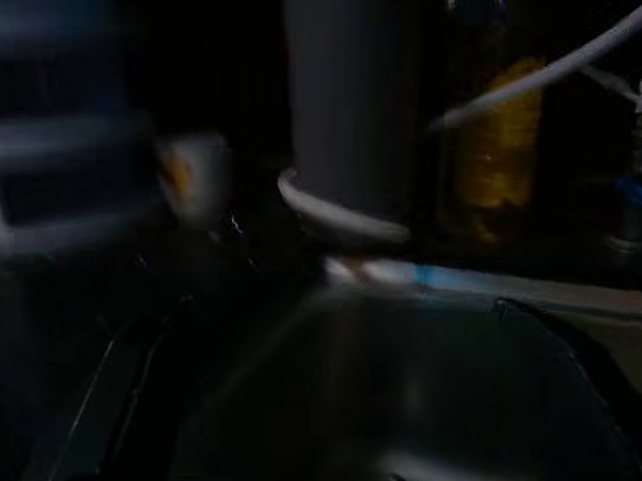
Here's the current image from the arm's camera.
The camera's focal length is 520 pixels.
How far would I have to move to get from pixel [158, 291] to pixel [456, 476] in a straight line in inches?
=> Looks like 12.2 inches.
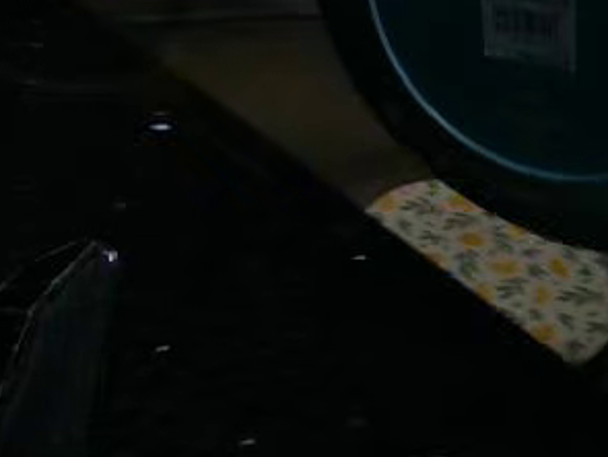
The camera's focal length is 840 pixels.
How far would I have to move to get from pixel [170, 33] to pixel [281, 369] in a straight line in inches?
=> Looks like 13.6 inches.
